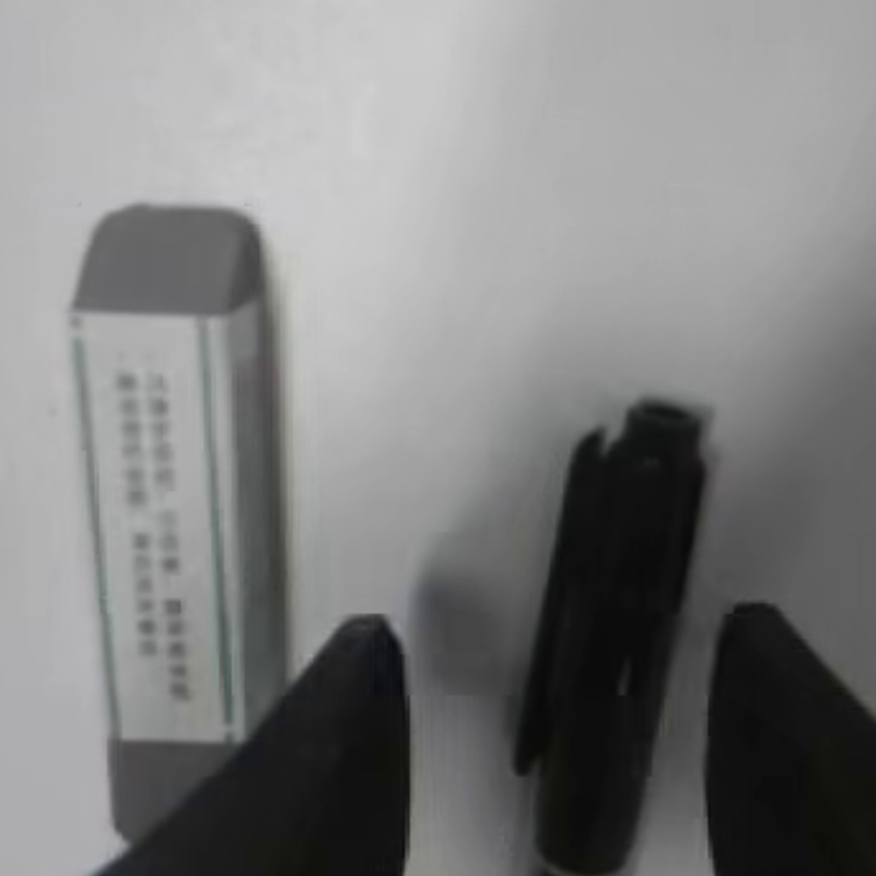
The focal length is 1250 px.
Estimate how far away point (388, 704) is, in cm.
10.7
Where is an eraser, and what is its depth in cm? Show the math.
Location: (179, 502)
Edge pixels: (92, 527), (284, 510)
Size in the image = √((284 − 92)² + (527 − 510)²) = 193 px
True size ≈ 1.9 cm
Depth = focal length × true size / size in the image = 1250 × 1.9 / 193 = 12.3 cm
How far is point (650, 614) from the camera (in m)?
0.127
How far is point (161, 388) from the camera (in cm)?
11.9
